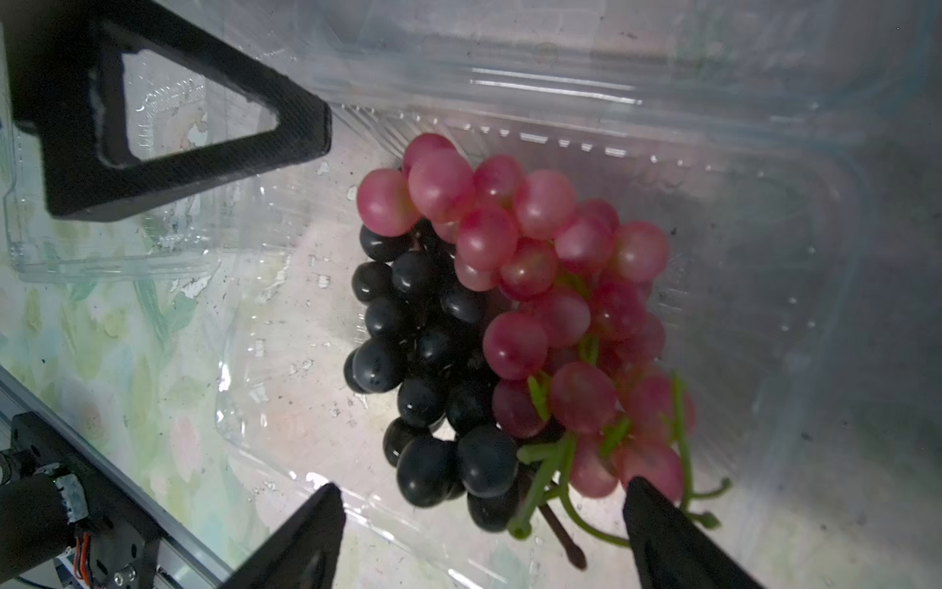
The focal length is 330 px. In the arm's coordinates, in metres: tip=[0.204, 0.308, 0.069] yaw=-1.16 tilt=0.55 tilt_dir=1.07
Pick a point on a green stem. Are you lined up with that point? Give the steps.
Green stem: at (567, 442)
Going straight down, the gripper lands at: (474, 491)
Error right in the image ≈ 0.025 m
Error up in the image ≈ 0.014 m
Image right, in the arm's axes = (cos(yaw), sin(yaw)) = (cos(-1.16), sin(-1.16)) = (0.399, -0.917)
Image up, in the arm's axes = (-sin(yaw), cos(yaw)) = (0.917, 0.399)
Move = error right × image right + error up × image up = 0.025 × (0.399, -0.917) + 0.014 × (0.917, 0.399) = (0.023, -0.017) m
Target = tip + move = (0.204, 0.308) + (0.023, -0.017) = (0.227, 0.291) m
Length of the move = √(0.023² + (-0.017)²) = 0.029 m
Lined up (within 0.02 m)? 0.029 ≥ 0.02, so no
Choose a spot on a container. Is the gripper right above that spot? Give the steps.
Container: at (692, 107)
Going straight down, the gripper lands at: (474, 491)
Error right in the image ≈ 0.063 m
Error up in the image ≈ 0.117 m
Image right, in the arm's axes = (cos(yaw), sin(yaw)) = (cos(-1.16), sin(-1.16)) = (0.399, -0.917)
Image up, in the arm's axes = (-sin(yaw), cos(yaw)) = (0.917, 0.399)
Move = error right × image right + error up × image up = 0.063 × (0.399, -0.917) + 0.117 × (0.917, 0.399) = (0.132, -0.011) m
Target = tip + move = (0.204, 0.308) + (0.132, -0.011) = (0.336, 0.297) m
Length of the move = √(0.132² + (-0.011)²) = 0.132 m
Lined up (within 0.02 m)? 0.132 ≥ 0.02, so no
